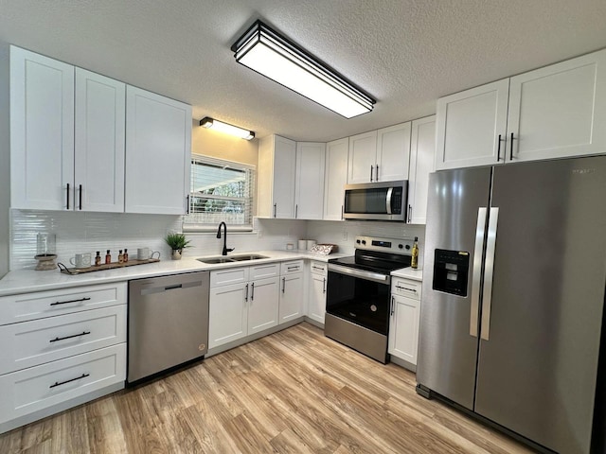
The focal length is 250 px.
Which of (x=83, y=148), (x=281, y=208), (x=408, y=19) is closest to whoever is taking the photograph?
(x=408, y=19)

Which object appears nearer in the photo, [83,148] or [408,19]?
[408,19]

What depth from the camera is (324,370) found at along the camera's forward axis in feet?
7.71

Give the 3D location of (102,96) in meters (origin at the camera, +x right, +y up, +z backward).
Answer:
(-1.56, 1.01, -1.96)

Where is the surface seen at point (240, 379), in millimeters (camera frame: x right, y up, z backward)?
(-535, -1319, -2172)

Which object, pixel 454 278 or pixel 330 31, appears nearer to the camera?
pixel 330 31

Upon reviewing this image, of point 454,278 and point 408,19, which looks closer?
point 408,19

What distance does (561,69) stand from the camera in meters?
1.56

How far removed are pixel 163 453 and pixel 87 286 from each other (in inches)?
46.4

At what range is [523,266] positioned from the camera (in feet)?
5.18

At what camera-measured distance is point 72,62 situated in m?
1.80

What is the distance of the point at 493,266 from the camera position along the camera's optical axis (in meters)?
1.68

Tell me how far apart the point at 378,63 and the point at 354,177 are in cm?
152

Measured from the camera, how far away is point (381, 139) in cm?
286

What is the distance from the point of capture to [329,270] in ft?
9.66

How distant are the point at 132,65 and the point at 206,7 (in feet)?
3.02

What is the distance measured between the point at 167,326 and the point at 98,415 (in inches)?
25.6

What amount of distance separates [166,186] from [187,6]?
4.90ft

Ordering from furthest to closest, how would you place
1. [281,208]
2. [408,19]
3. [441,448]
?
[281,208]
[441,448]
[408,19]

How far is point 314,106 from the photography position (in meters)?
2.35

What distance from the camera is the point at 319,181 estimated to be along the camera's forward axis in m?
3.48

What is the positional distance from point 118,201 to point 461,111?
2.86 metres

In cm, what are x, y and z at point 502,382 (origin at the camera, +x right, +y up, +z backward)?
(131, -103, -166)
